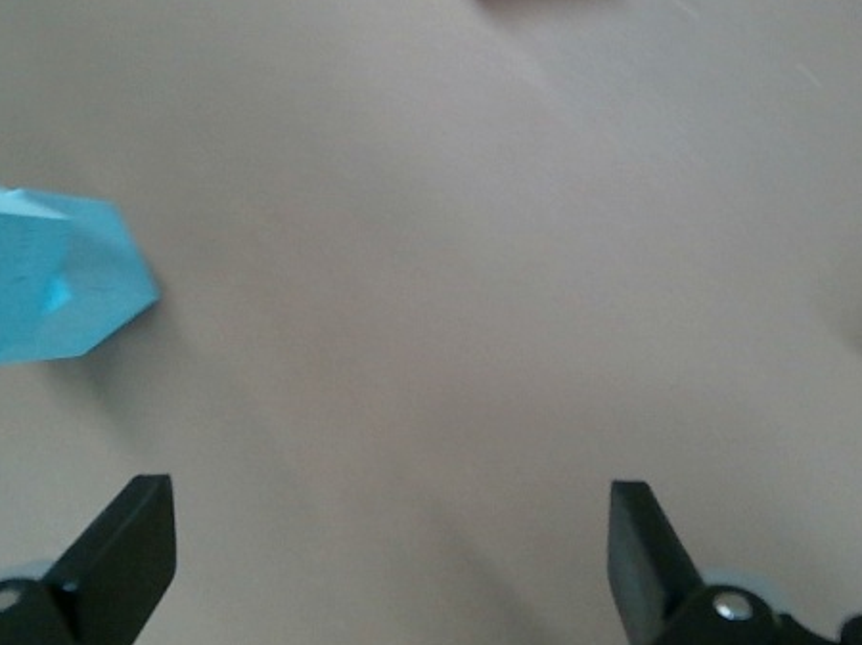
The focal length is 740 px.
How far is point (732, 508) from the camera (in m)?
0.30
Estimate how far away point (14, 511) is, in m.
0.40
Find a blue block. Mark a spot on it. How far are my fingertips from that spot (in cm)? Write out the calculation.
Where the fingertips would meet: at (398, 496), depth ≈ 16.4 cm
Blue block: at (104, 286), depth ≈ 35.0 cm
Ahead = object depth - fingertip depth = 35.0 - 16.4 = 18.6 cm
Right of the fingertips ≈ -15.2 cm
Down from the fingertips ≈ -3.2 cm
Straight-line distance = sqrt(ahead^2 + right^2 + down^2) = sqrt(18.6^2 + (-15.2)^2 + (-3.2)^2) = 24.2 cm
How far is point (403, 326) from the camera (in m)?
0.34
